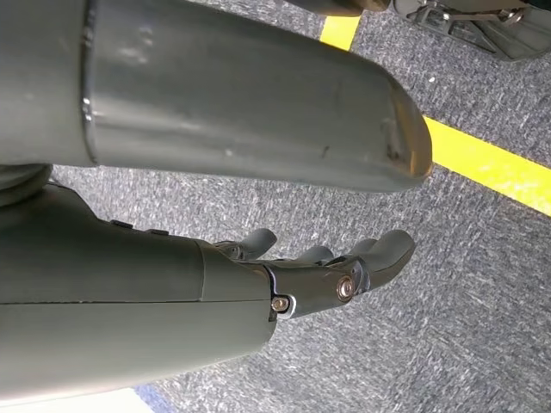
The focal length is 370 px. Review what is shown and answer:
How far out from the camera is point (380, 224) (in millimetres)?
599

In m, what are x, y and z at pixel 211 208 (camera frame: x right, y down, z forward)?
(-0.134, 0.005, 0.807)

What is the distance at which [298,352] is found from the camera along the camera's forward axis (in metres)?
0.773

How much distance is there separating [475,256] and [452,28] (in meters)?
0.321

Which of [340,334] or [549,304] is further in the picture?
[340,334]

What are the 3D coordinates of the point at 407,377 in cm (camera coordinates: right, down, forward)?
(23.8, 30.8, 64.0)

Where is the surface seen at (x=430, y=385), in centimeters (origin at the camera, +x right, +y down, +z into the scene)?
(27.2, 31.4, 61.8)

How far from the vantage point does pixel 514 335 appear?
52.0cm

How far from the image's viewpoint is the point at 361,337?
67.6 centimetres

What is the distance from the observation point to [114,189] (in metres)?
0.991

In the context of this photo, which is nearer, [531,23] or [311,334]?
[531,23]

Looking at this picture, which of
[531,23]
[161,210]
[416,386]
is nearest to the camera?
[531,23]

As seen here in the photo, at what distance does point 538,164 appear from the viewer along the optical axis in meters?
0.450

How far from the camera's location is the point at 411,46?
50.8 centimetres

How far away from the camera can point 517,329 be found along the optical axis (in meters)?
0.515

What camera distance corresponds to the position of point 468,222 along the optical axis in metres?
0.519

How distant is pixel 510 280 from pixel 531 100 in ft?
0.830

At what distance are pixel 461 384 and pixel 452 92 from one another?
0.471 m

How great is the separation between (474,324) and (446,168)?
0.827 ft

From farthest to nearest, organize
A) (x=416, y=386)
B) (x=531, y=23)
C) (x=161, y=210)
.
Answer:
1. (x=161, y=210)
2. (x=416, y=386)
3. (x=531, y=23)

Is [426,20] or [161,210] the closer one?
[426,20]

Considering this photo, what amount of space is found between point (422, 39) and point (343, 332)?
51.8 cm

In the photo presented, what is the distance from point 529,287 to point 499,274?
42mm
